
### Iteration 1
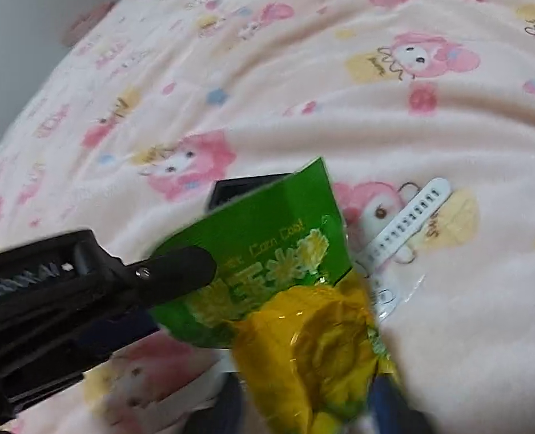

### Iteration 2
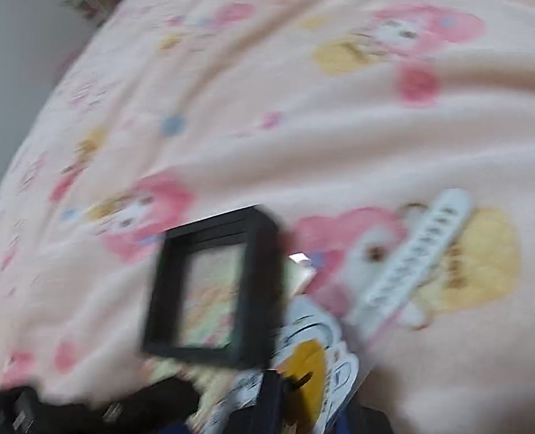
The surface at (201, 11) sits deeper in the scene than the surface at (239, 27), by 154 mm.
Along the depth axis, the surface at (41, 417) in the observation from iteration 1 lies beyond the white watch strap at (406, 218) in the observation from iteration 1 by 33 mm.
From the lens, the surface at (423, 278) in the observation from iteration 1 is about 162 mm away.
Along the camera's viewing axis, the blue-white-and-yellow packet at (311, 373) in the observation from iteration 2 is 110 mm out.
